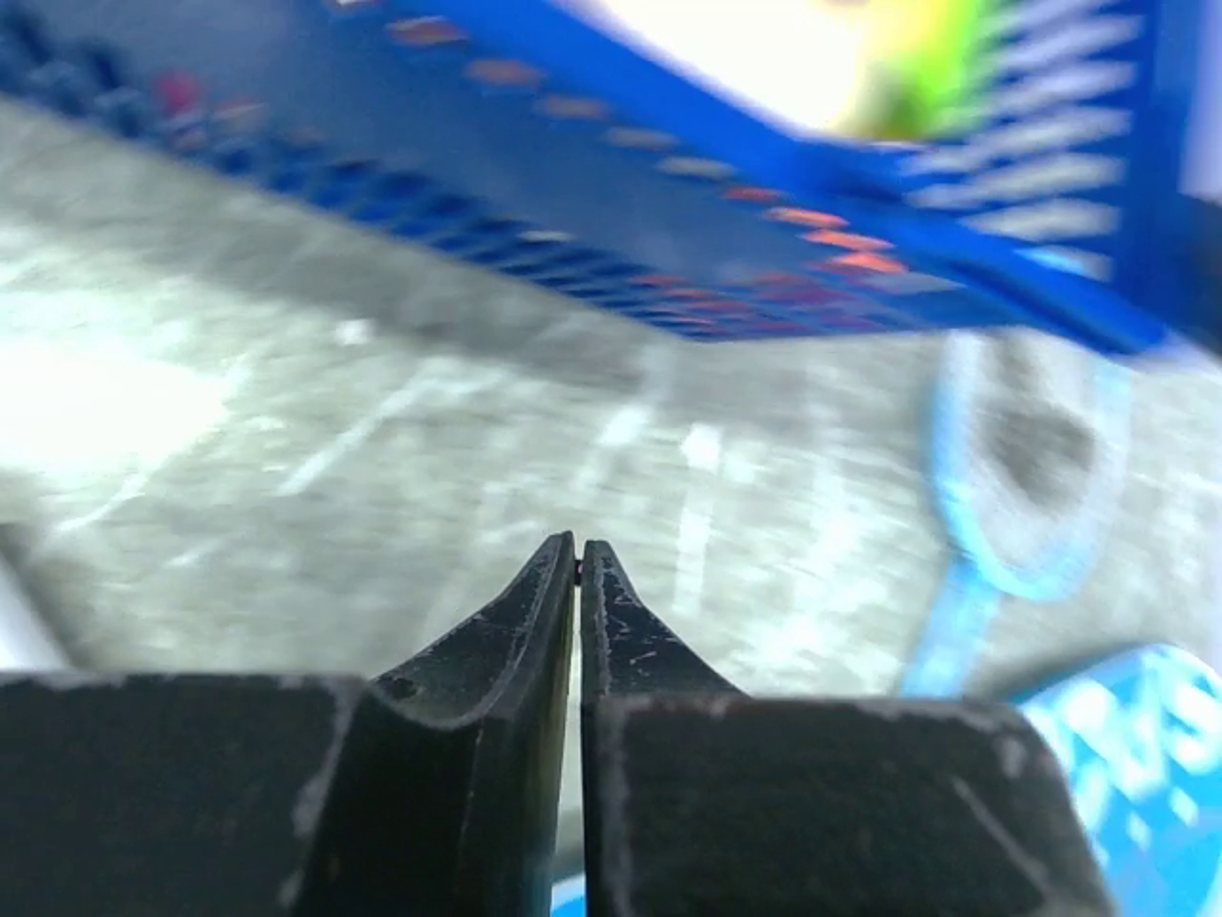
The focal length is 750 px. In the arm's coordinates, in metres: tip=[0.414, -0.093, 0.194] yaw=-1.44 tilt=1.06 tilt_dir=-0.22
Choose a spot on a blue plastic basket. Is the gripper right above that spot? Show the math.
Blue plastic basket: at (652, 224)
Where the gripper would land: (365, 534)
Gap right in the image ≈ 0.040 m
Gap up in the image ≈ 0.088 m
Image right, in the arm's axes = (cos(yaw), sin(yaw)) = (cos(-1.44), sin(-1.44)) = (0.130, -0.991)
Image up, in the arm's axes = (-sin(yaw), cos(yaw)) = (0.991, 0.130)
Move = gap right · image right + gap up · image up = 0.040 · (0.130, -0.991) + 0.088 · (0.991, 0.130) = (0.092, -0.028) m
New position = tip + move = (0.414, -0.093) + (0.092, -0.028) = (0.506, -0.121) m
Distance to move = √(0.092² + (-0.028)²) = 0.096 m
Lined up (within 0.02 m)? 0.096 ≥ 0.02, so no
